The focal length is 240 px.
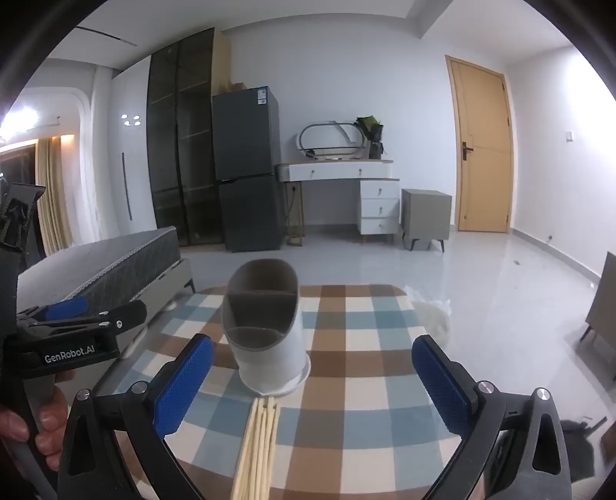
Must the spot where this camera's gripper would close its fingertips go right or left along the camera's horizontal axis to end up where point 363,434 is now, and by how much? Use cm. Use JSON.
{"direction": "right", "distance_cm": 6.2}

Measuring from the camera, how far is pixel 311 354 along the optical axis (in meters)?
0.399

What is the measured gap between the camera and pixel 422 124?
1.916 metres

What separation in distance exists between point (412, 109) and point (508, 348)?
7.439ft

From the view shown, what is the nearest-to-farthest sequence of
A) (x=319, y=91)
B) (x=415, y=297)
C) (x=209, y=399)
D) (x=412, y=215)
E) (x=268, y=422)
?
(x=268, y=422) < (x=209, y=399) < (x=415, y=297) < (x=412, y=215) < (x=319, y=91)

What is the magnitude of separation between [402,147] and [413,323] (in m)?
2.157

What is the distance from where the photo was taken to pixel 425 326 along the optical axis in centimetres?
68.1

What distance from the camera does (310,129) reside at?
1990 millimetres

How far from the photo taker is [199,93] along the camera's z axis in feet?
4.931

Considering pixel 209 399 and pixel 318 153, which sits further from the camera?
pixel 318 153

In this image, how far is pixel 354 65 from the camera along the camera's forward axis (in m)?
1.705

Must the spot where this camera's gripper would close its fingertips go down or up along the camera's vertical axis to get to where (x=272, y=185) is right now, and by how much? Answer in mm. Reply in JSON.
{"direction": "up", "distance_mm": 679}

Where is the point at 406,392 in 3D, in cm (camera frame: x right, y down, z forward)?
(13.8, 18.7, 30.0)

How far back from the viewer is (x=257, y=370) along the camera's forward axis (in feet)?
0.936

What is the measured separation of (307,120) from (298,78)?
487 mm

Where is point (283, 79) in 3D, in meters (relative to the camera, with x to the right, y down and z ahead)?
(-0.307, -1.877, 1.801)

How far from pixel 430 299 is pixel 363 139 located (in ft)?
5.434

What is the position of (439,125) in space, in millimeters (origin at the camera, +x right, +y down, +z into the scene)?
(1301, -1475, 1902)

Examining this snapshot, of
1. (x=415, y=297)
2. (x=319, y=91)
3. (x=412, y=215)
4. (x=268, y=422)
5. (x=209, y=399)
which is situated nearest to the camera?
(x=268, y=422)

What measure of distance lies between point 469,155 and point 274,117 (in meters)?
2.075

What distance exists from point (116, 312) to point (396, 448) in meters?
0.320

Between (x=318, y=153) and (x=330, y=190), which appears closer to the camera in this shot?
(x=318, y=153)

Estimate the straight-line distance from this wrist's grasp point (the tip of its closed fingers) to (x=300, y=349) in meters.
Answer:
0.203

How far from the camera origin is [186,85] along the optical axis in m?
1.459

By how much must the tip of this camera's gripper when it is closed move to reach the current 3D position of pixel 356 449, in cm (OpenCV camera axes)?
(5.1, 18.8, 9.7)

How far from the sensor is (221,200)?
1810mm

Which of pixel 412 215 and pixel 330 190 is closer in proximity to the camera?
pixel 412 215
